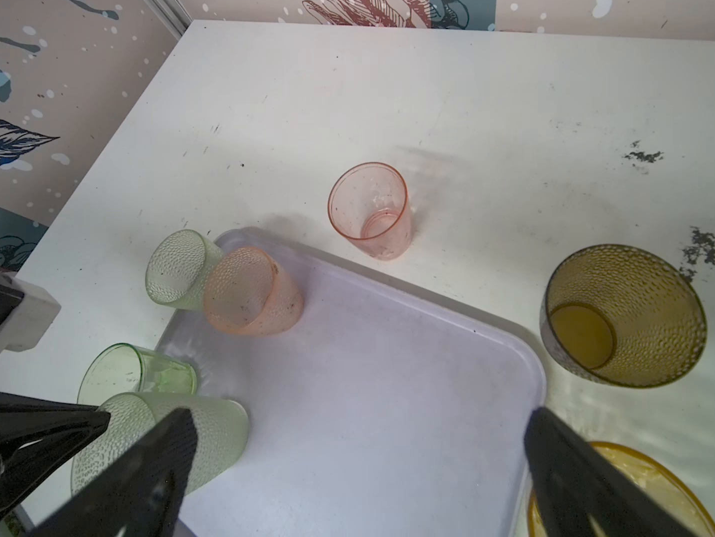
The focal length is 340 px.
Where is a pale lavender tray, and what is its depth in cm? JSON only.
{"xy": [390, 398], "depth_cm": 30.1}
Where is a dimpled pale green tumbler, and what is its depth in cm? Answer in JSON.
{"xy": [220, 419], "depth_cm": 29.5}
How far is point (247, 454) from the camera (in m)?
0.321
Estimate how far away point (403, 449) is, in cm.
28.3
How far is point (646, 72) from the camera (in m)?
0.344
